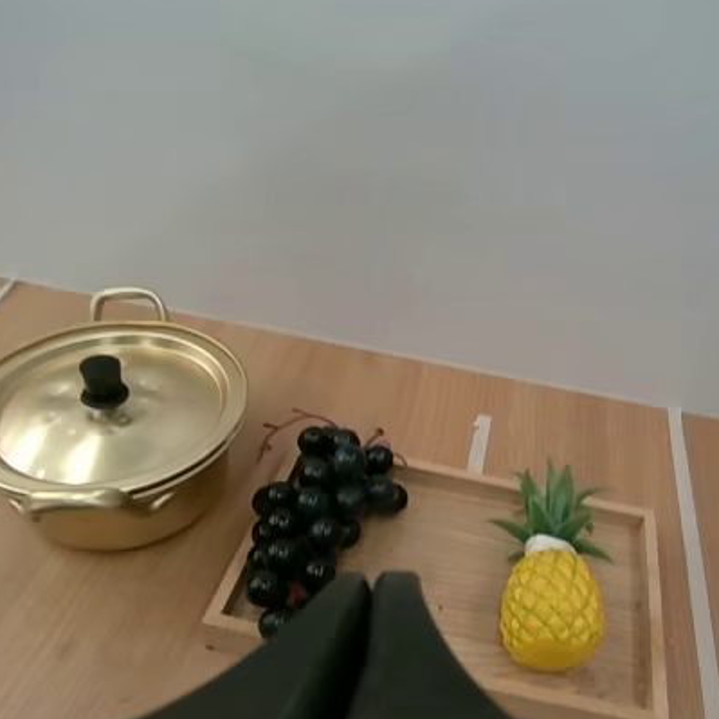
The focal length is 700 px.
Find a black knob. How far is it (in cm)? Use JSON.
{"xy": [103, 393], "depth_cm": 42.8}
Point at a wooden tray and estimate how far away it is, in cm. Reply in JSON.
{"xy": [440, 537], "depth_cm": 47.1}
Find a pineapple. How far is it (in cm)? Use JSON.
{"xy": [552, 624], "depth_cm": 37.0}
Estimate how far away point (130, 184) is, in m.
0.565
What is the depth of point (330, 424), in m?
0.556
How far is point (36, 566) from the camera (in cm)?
42.6
